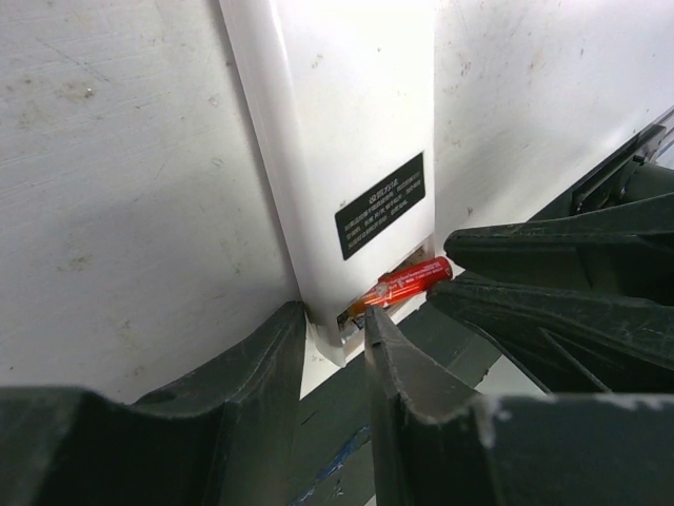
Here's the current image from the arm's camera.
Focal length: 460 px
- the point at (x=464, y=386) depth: 0.080 metres
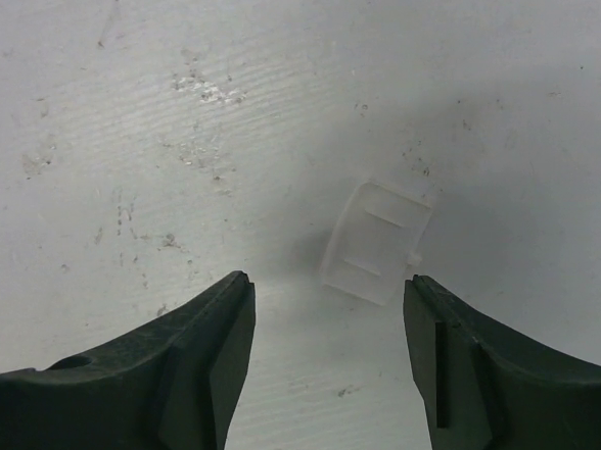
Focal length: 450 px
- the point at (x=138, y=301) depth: 0.202 metres
